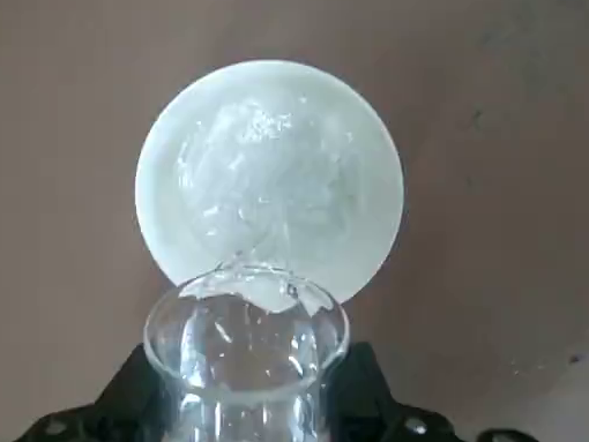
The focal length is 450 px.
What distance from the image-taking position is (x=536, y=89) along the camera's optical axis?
0.236m

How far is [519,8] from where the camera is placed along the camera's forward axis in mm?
226

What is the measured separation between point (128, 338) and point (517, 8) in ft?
0.914

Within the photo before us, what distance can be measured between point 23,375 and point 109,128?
0.530 ft

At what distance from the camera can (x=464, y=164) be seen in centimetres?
24.4

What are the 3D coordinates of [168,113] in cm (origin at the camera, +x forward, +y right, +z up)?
(18.7, -5.4, 4.6)

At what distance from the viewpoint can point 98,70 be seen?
227 mm

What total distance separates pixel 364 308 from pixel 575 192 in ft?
0.439

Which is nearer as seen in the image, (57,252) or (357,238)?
(357,238)

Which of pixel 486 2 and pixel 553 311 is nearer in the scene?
pixel 486 2

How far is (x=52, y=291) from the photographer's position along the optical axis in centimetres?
25.4

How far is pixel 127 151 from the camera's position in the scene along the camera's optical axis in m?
0.237

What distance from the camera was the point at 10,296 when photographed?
0.254 metres

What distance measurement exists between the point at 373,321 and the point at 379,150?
11.1 cm

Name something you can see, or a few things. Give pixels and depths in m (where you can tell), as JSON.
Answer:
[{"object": "measuring cup", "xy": [246, 365]}, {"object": "white bowl", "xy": [269, 162], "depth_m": 0.234}]

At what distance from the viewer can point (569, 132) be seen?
0.241 m

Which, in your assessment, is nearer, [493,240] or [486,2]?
[486,2]

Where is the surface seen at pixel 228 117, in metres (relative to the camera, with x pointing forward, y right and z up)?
(0.223, -0.033, 0.052)
